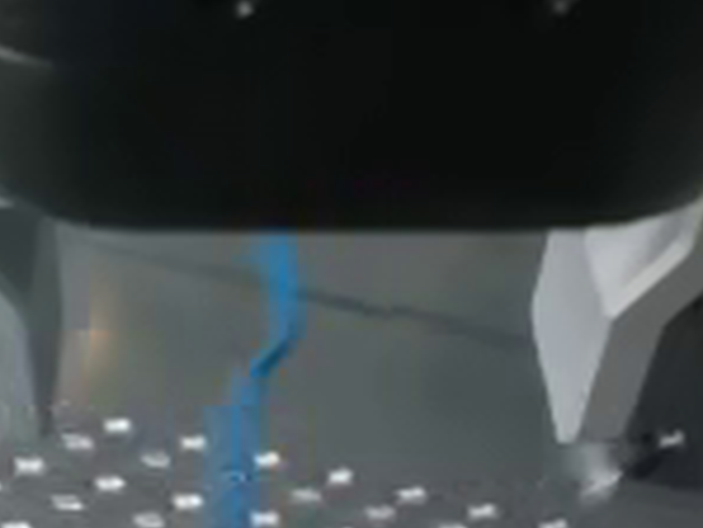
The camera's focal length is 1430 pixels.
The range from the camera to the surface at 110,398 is 14.3 inches.
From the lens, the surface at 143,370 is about 14.7 inches away.
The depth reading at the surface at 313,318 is 16.3 inches.
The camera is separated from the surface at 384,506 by 14.5 inches.
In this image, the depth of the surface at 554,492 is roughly 15.5 inches.
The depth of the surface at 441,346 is 16.7 inches.
